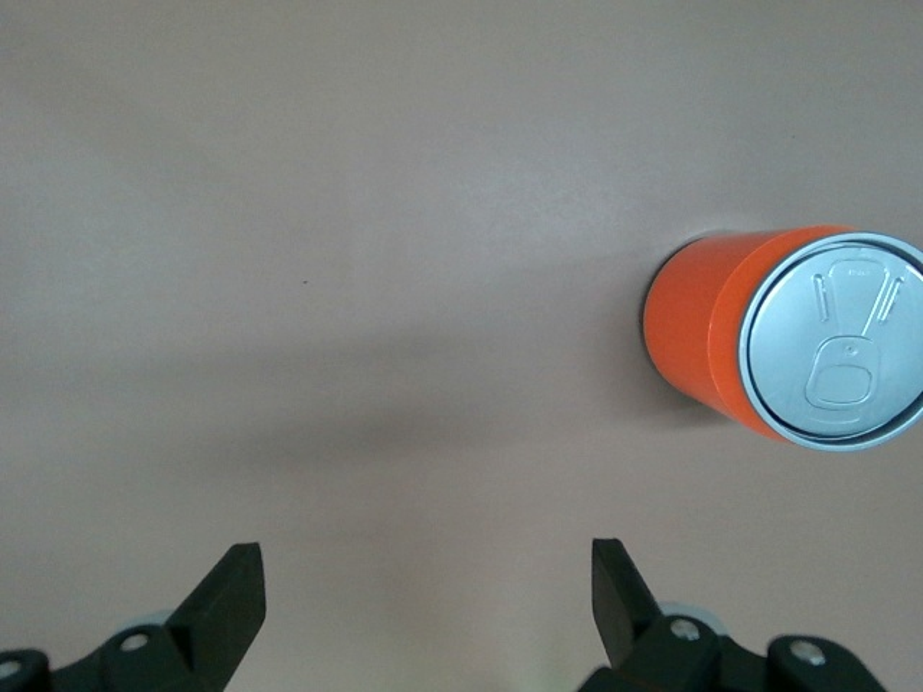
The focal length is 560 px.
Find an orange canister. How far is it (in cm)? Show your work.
Position in the image: (789, 330)
Opposite edges: (783, 231), (783, 438)
Size in the image = 438 - 231 = 207 px
Physical size ≈ 16.1 cm
Distance = focal length · physical size / size in the image = 560 · 16.1 / 207 = 43.6 cm
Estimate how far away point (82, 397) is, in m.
0.627
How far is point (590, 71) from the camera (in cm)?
57.4
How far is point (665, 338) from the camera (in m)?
0.547
